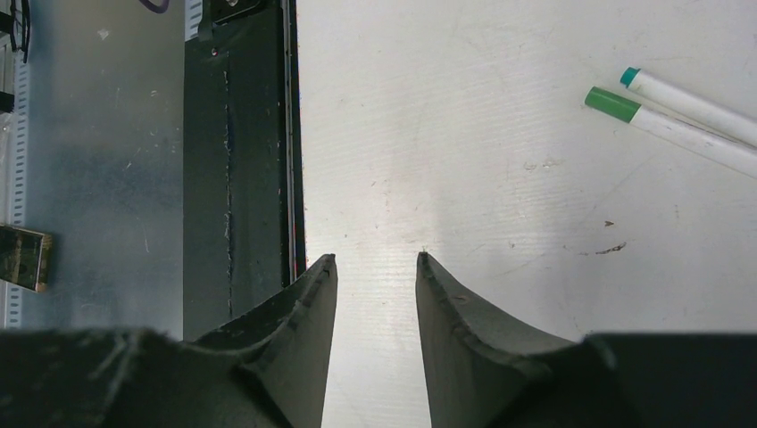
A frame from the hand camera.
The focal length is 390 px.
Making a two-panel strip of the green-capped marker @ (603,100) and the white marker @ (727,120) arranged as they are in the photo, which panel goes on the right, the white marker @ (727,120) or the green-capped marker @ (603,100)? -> the white marker
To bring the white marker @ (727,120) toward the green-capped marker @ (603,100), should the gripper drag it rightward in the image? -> no
